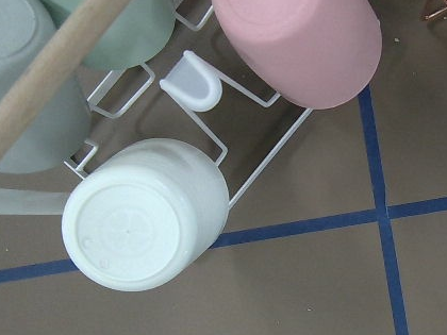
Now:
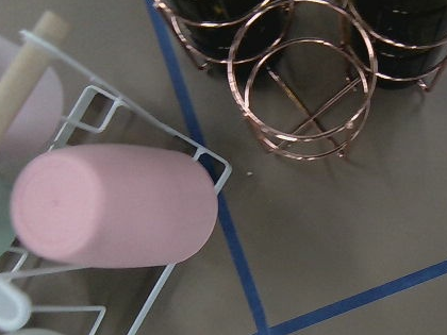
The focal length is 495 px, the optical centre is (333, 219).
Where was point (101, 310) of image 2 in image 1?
[224, 149]
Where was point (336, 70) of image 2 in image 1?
out of view
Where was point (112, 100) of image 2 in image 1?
out of view
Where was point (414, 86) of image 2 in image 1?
out of view
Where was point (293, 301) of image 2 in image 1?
[417, 184]
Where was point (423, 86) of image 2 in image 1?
out of view
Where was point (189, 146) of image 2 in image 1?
out of view
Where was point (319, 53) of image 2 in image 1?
out of view
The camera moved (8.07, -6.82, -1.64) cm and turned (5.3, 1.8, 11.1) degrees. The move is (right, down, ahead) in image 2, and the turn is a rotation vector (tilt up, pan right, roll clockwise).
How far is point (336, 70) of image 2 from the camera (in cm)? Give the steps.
Same point in image 1: out of view, so can't triangulate
Depth ≈ 40.6 cm
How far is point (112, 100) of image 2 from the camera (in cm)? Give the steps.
Same point in image 1: out of view, so can't triangulate
Depth ≈ 40.2 cm
